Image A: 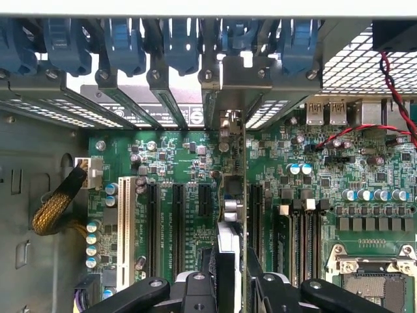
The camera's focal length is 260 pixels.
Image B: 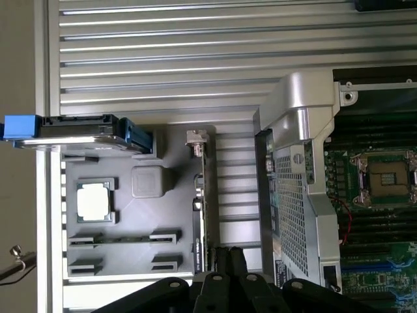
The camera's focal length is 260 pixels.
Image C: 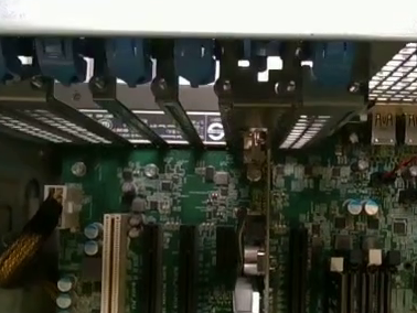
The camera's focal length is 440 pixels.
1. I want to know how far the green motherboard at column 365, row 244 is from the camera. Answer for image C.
9.2 in.
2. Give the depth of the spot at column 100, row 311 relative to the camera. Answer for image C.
9.1 in.
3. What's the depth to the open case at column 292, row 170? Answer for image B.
8.7 in.
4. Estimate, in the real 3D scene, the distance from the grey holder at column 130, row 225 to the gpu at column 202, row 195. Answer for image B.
5.4 in.
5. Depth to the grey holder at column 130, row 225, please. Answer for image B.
14.3 in.
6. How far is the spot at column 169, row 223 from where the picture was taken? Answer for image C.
9.7 in.
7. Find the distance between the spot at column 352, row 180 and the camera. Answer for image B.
13.9 in.
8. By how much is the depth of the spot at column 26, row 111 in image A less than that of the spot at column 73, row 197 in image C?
4.1 in.
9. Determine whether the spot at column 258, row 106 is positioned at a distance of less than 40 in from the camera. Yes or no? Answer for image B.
Yes.
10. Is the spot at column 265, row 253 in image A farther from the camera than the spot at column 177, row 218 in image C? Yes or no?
No.
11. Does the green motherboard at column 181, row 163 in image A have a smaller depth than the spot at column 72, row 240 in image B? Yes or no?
Yes.
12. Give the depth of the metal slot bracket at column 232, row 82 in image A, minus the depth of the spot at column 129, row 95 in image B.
-11.2 in.
